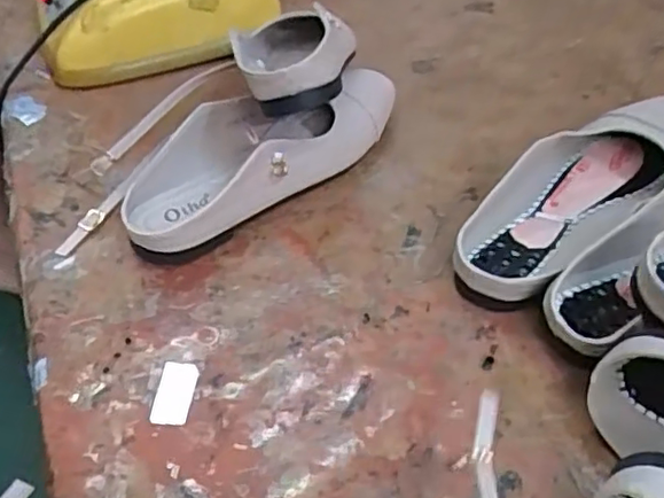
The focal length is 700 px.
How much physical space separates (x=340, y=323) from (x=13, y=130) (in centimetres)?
35.5

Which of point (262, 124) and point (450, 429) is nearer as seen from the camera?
point (450, 429)

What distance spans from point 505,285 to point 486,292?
0.040ft

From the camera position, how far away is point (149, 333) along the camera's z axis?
16.82 inches

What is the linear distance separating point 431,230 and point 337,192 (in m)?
0.08

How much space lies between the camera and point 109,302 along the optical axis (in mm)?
450

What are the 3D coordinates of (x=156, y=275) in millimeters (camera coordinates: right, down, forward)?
(-115, 18, 464)

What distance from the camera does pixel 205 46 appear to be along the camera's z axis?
24.62 inches

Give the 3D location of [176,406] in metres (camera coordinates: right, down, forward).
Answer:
(-0.086, 0.088, 0.392)

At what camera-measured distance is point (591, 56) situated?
625 mm

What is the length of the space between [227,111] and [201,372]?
0.21 meters

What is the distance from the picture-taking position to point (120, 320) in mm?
438

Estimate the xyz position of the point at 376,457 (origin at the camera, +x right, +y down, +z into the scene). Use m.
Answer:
(0.023, 0.109, 0.364)

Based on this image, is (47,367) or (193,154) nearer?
(47,367)

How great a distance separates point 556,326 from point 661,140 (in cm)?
17.8

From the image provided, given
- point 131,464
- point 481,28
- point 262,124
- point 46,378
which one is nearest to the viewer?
point 131,464

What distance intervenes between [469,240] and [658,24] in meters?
0.37

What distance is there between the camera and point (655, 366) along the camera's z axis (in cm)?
35.3

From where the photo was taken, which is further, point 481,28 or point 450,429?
point 481,28

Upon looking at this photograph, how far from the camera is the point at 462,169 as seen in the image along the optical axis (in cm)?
51.9

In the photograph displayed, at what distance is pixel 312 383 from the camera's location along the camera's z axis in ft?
1.31

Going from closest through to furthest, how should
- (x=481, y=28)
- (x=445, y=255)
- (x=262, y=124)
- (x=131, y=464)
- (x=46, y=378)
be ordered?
(x=131, y=464), (x=46, y=378), (x=445, y=255), (x=262, y=124), (x=481, y=28)

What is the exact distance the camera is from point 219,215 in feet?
1.50
